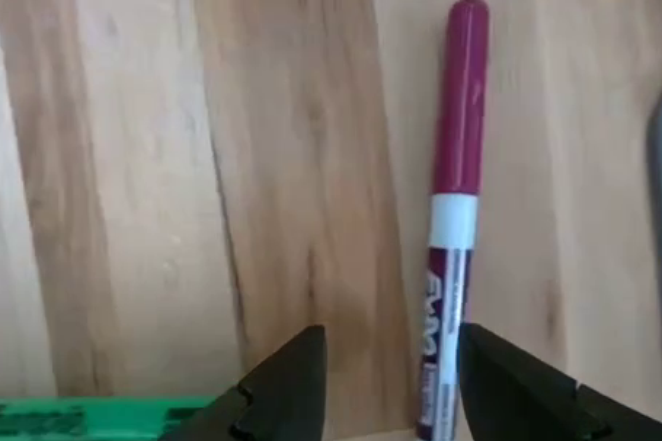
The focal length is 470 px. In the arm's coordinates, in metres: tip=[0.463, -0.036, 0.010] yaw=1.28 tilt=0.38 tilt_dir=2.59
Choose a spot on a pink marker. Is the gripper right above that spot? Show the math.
Pink marker: pixel (444, 249)
Where the gripper would land: (385, 332)
Gap right in the image ≈ 0.012 m
Gap up in the image ≈ 0.021 m
Image right, in the arm's axes = (cos(yaw), sin(yaw)) = (cos(1.28), sin(1.28)) = (0.287, 0.958)
Image up, in the arm's axes = (-sin(yaw), cos(yaw)) = (-0.958, 0.287)
Move = gap right × image right + gap up × image up = 0.012 × (0.287, 0.958) + 0.021 × (-0.958, 0.287) = (-0.017, 0.018) m
Goal = tip + move = (0.463, -0.036) + (-0.017, 0.018) = (0.446, -0.018) m
Distance to move = √((-0.017)² + 0.018²) = 0.025 m
Lined up (within 0.02 m)? 0.025 ≥ 0.02, so no
